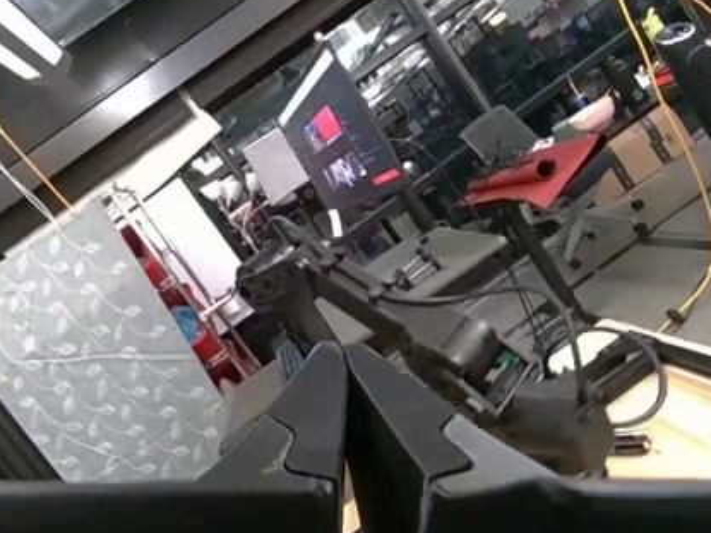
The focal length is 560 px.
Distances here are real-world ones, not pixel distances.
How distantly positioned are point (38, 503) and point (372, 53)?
376.8 cm

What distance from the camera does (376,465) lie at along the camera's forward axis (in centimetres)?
8.0

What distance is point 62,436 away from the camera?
2137 millimetres

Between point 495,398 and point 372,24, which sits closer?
point 495,398

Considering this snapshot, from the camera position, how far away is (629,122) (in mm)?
2531

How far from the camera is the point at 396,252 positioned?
5.102 ft

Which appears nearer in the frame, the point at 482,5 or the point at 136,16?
the point at 136,16

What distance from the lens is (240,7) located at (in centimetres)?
335.1

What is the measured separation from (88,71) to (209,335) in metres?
2.015

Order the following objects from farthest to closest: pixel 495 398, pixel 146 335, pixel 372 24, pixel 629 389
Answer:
pixel 372 24 > pixel 146 335 > pixel 629 389 > pixel 495 398

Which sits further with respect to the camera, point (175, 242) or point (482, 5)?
point (482, 5)

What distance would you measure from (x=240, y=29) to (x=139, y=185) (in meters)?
1.143

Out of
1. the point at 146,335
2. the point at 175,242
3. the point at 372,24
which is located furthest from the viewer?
the point at 372,24

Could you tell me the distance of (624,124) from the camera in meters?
2.524

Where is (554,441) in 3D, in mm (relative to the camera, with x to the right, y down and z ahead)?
(165, 147, 484)

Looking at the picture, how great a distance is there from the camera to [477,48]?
3618 millimetres

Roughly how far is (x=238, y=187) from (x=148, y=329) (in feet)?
4.859

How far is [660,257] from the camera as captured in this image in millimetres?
2878

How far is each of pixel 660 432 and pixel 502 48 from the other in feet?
11.229

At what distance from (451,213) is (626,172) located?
1062 mm

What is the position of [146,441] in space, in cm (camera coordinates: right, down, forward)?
(-85.8, 71.6, 219.0)

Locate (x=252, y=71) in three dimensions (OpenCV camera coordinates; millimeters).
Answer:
(-651, -1226, 3443)

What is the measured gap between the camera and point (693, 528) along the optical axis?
37 millimetres
